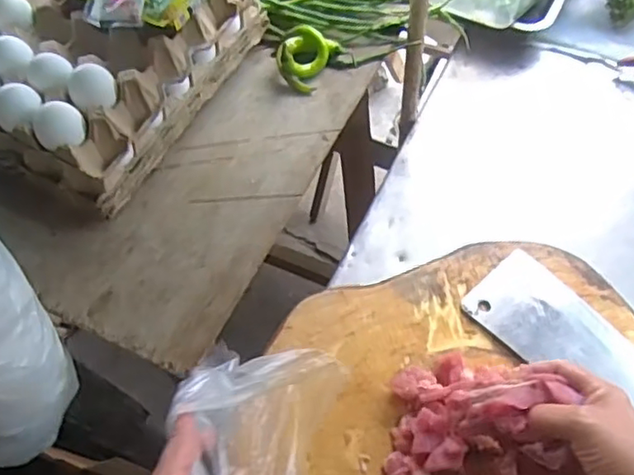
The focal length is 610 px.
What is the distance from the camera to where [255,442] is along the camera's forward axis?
1.510 feet

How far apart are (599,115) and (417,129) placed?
0.853 ft

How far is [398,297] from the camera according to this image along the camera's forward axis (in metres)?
0.60

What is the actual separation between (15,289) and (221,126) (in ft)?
0.90

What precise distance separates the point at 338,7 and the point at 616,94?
41.9 centimetres

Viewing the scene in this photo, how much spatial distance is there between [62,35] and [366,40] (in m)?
0.33

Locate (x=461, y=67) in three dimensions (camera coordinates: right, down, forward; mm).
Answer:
(209, -246, 879)

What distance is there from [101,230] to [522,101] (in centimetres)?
61.0

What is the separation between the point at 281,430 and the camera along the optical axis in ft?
1.55

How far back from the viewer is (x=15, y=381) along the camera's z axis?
1.584 feet

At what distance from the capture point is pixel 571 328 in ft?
1.88

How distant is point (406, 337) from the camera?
0.58 m

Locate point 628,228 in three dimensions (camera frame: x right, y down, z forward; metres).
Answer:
(0.377, -0.011, 0.736)

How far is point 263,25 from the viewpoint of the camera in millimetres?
688

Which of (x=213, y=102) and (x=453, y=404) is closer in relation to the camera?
(x=453, y=404)

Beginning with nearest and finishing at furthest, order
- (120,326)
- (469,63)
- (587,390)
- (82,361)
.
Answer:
(587,390)
(120,326)
(469,63)
(82,361)

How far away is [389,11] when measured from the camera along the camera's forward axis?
713 millimetres

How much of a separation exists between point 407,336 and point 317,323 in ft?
0.29

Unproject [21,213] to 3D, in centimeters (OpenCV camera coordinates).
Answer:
(-29.5, -2.4, 60.6)

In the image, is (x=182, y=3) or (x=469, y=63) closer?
(x=182, y=3)

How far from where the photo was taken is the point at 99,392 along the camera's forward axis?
3.856 feet

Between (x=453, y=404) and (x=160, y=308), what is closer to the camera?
(x=453, y=404)

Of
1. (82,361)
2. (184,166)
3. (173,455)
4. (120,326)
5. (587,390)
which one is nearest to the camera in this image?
(173,455)
